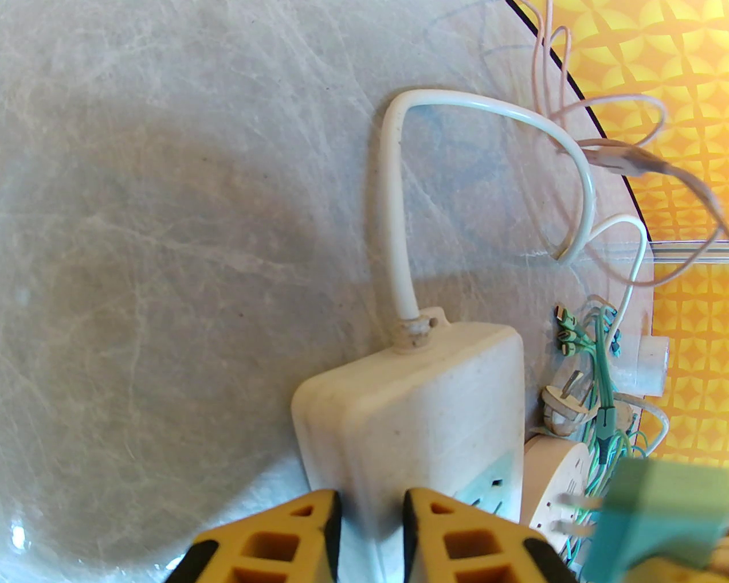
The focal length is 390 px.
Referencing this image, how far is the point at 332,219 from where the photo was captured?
0.11m

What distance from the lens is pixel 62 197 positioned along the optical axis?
6.4 cm

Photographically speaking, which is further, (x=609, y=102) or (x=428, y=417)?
(x=609, y=102)

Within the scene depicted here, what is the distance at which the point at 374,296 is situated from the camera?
0.401ft

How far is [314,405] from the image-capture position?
0.09 m

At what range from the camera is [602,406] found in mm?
223

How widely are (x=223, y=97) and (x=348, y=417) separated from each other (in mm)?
88

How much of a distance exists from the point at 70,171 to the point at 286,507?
9.2cm

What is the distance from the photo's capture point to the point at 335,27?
0.11m

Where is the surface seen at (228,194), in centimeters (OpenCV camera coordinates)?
(-3.5, -2.5, 9.2)

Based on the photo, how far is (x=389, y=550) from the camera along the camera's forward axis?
0.278 ft

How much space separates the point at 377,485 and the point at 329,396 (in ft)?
0.08

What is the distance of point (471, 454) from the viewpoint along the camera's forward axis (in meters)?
0.11

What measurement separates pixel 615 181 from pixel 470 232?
1.132 ft

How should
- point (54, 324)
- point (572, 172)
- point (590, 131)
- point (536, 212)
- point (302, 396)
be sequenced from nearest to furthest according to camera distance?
point (54, 324) → point (302, 396) → point (536, 212) → point (572, 172) → point (590, 131)

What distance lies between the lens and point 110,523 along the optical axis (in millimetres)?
66

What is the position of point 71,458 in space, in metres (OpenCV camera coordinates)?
(-0.070, 0.039, 0.063)

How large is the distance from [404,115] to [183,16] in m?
0.09

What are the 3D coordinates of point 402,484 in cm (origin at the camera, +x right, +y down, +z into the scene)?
(1.0, 4.8, 8.8)

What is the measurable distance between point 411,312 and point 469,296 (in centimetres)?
5.0

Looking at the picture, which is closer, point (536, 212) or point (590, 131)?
point (536, 212)

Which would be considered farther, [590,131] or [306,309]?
[590,131]

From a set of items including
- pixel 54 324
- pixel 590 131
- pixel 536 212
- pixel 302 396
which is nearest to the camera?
pixel 54 324
